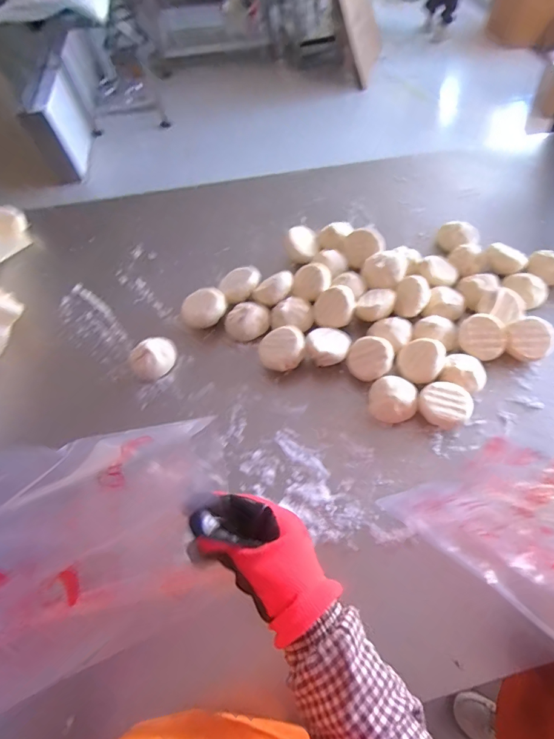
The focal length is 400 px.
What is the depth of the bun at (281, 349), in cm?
69.9
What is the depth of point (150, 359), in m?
0.67
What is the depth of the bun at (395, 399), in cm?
64.8
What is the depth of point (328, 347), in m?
0.68
